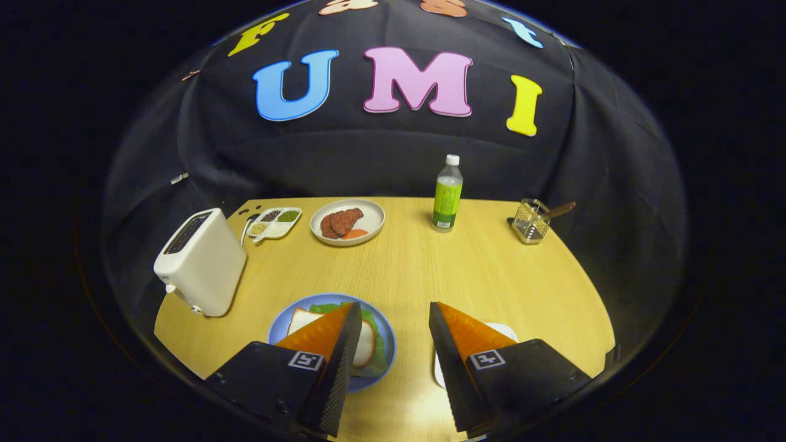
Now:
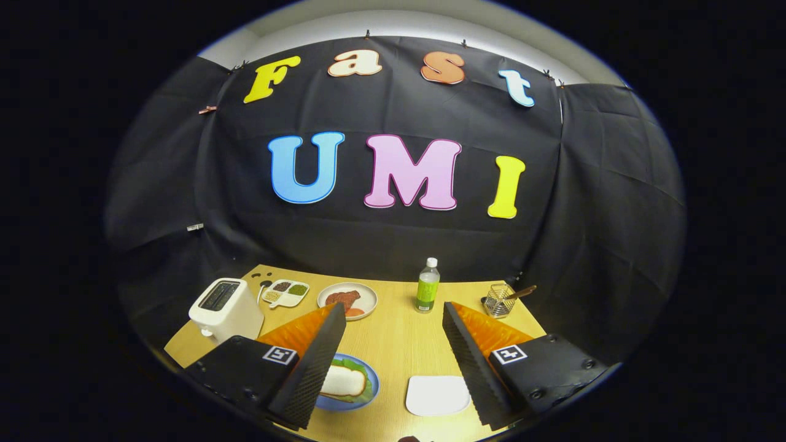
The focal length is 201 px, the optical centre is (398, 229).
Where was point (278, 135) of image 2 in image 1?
[264, 66]
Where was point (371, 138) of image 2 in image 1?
[369, 50]
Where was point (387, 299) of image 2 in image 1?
[396, 216]
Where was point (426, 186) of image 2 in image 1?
[436, 91]
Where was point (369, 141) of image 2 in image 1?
[368, 53]
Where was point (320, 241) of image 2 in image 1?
[314, 160]
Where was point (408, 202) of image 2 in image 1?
[415, 106]
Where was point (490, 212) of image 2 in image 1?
[509, 125]
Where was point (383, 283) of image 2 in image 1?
[391, 199]
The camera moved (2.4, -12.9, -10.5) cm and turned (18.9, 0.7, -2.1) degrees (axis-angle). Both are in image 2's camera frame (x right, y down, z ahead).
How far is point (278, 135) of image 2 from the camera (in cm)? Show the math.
Match in image 1: (264, 66)
Lens distortion: too large to triangulate
Depth by eye ≈ 64.4 cm
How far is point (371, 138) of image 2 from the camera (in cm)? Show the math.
Match in image 1: (369, 50)
Lens distortion: too large to triangulate
Depth by eye ≈ 66.5 cm
